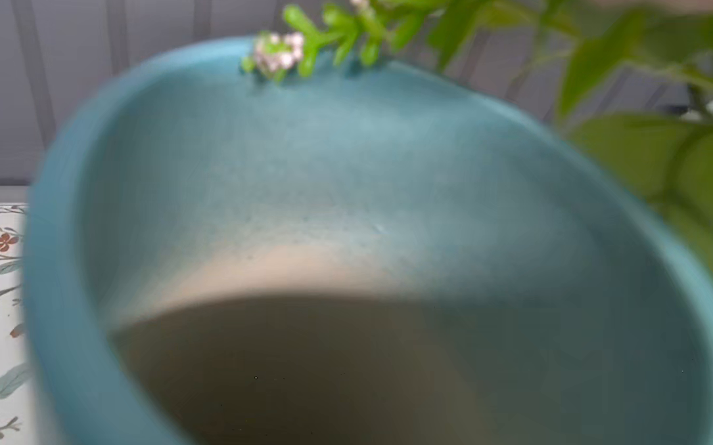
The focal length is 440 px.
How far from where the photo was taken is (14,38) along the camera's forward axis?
260mm

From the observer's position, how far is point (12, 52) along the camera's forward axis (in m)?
0.265

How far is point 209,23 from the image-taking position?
0.300 meters

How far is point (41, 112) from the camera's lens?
0.296 m

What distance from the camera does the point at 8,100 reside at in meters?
0.283

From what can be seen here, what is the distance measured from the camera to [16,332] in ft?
0.756

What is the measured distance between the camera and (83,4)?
26.3 centimetres
